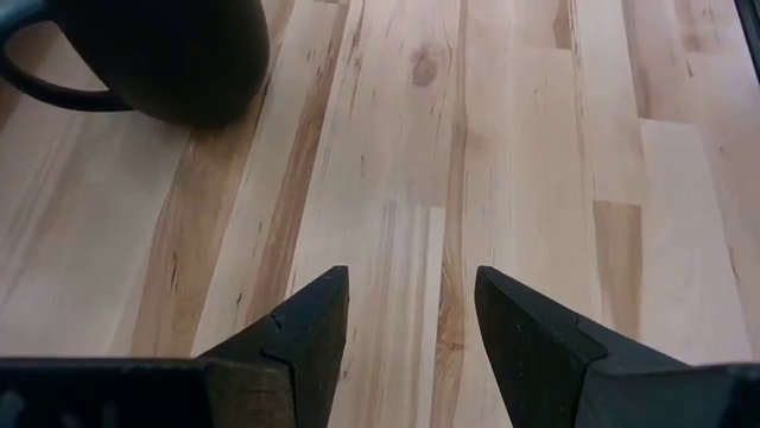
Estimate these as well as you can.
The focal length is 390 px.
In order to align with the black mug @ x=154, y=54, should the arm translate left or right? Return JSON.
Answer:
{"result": "left"}
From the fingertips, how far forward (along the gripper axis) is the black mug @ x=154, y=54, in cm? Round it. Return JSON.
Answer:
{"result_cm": 11}
